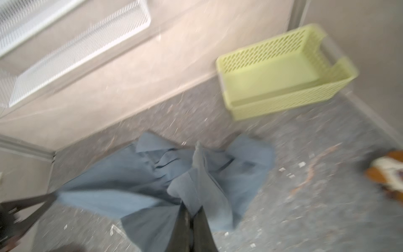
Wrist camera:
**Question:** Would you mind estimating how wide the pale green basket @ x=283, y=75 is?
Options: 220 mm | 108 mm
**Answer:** 220 mm

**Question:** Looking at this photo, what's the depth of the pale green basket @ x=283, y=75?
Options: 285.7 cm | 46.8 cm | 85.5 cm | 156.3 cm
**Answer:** 46.8 cm

